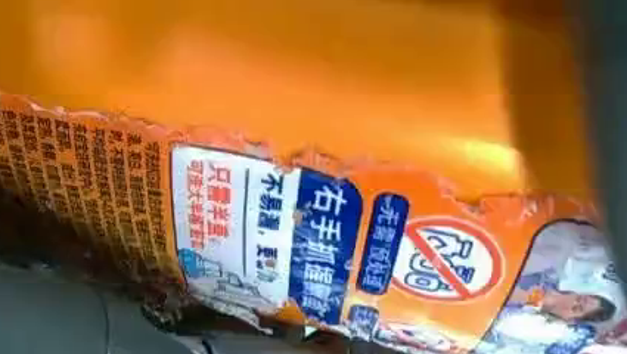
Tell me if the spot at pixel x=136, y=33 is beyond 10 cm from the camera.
no
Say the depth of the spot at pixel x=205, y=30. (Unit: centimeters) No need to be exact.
8 cm
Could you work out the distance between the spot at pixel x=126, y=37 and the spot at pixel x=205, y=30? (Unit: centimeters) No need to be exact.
1 cm
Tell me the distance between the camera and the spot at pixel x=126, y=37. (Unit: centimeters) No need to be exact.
8 cm
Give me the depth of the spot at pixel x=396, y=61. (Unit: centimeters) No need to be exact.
7 cm
